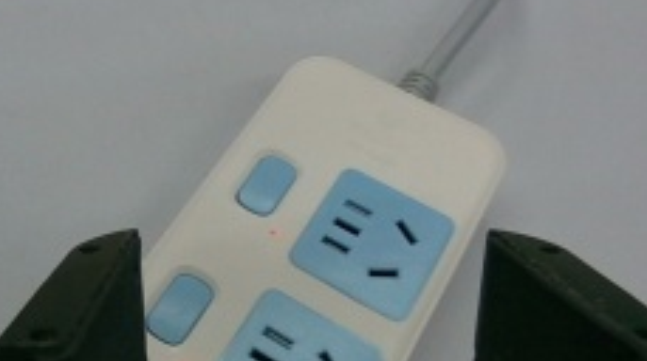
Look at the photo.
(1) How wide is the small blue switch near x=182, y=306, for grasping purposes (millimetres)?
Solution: Maybe 12 mm.
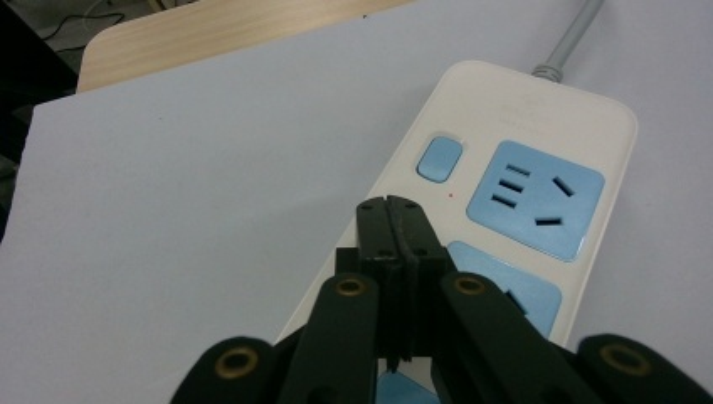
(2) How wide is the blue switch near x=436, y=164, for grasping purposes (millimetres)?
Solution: Maybe 10 mm.
